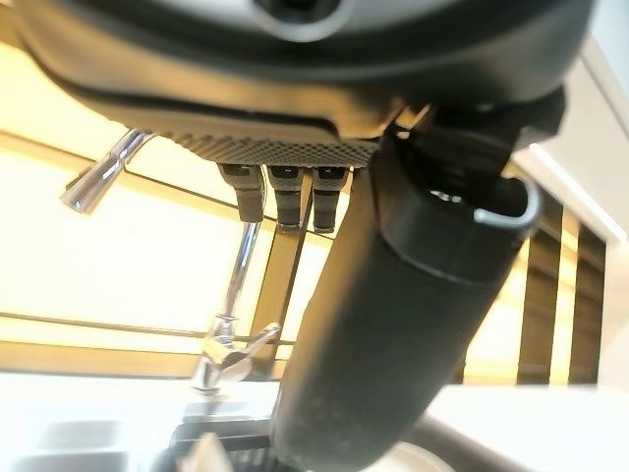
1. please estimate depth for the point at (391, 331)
2.6 in
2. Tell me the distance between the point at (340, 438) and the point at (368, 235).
2.3 in
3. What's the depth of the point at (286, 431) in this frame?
3.5 in
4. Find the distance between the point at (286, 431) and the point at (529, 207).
3.4 in
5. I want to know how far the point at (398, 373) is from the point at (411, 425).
0.8 in
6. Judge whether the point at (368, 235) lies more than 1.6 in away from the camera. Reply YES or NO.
YES
